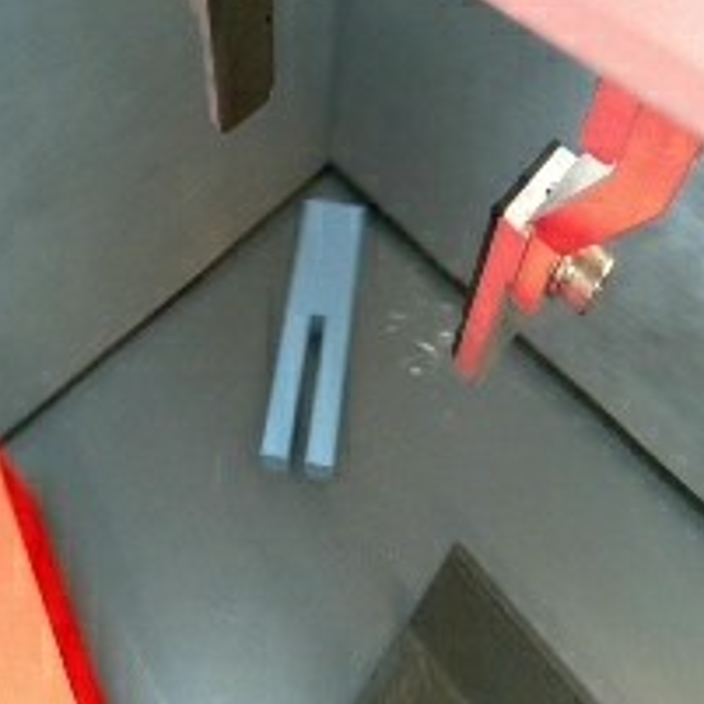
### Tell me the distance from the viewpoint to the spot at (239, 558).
Its depth is about 28.5 centimeters.

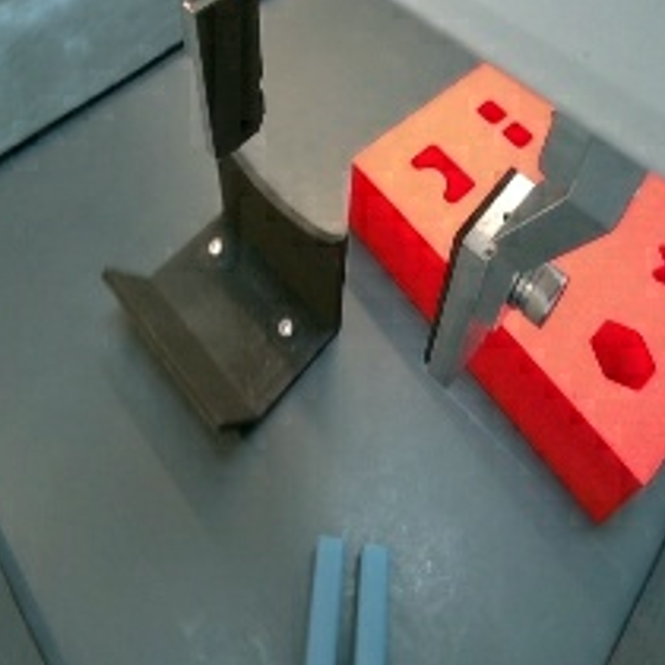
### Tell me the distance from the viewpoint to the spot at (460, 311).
Its depth is about 12.1 centimeters.

